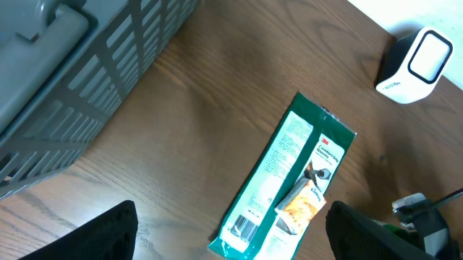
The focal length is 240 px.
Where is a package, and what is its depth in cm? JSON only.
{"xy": [302, 154], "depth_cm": 40.5}
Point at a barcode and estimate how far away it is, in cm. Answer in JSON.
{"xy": [243, 230], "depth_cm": 36.0}
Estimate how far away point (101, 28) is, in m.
0.128
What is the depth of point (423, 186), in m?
0.492
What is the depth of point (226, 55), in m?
0.401
